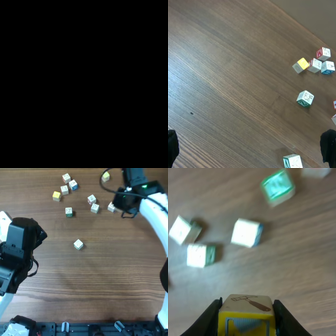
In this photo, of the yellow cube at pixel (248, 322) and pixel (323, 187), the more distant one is pixel (323, 187).
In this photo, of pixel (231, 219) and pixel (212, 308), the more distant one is pixel (231, 219).
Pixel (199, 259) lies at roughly twenty-two centimetres from the camera.
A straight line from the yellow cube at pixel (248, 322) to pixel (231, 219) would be eighteen centimetres long.
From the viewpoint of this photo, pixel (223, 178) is twenty-three centimetres away.
